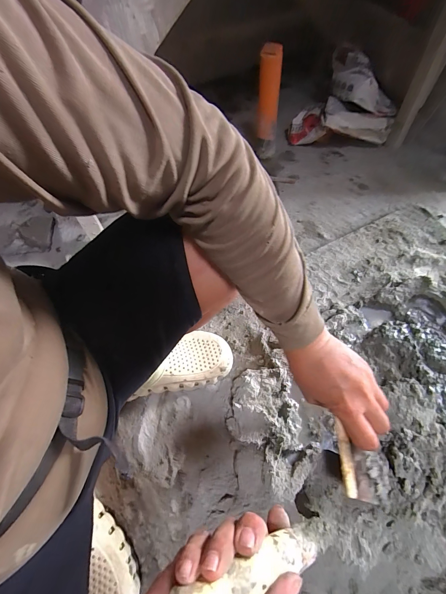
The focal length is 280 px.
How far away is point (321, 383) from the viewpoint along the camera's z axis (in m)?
0.30

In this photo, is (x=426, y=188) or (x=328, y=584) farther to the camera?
(x=426, y=188)

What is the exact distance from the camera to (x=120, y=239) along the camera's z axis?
36.2 centimetres

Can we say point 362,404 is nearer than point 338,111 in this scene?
Yes

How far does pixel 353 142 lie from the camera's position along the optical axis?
0.95m

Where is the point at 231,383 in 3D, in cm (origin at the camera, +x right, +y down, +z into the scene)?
(1.7, 17.5, 56.1)

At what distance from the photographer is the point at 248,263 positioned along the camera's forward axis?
264 mm

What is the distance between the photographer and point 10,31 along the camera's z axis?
110 millimetres

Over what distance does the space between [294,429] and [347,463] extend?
0.710 feet

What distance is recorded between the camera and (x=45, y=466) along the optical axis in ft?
0.81

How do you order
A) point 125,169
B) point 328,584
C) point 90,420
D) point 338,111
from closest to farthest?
1. point 125,169
2. point 90,420
3. point 328,584
4. point 338,111

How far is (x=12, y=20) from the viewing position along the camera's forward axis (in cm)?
11.1

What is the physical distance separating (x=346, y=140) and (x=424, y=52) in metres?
0.28

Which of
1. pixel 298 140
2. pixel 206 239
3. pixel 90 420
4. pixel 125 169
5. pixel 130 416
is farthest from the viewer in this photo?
pixel 298 140

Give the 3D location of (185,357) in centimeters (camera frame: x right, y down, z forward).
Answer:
(-7.3, 11.8, 54.5)

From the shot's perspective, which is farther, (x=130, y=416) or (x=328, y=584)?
(x=130, y=416)

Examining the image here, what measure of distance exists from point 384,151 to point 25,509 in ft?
4.03

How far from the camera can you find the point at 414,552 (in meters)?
0.40

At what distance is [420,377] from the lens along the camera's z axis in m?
0.51

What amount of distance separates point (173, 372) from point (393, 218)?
0.74 meters

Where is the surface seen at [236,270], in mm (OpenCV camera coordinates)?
(13, -26, 274)

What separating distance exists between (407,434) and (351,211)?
2.041 ft

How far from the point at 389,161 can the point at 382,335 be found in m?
0.69
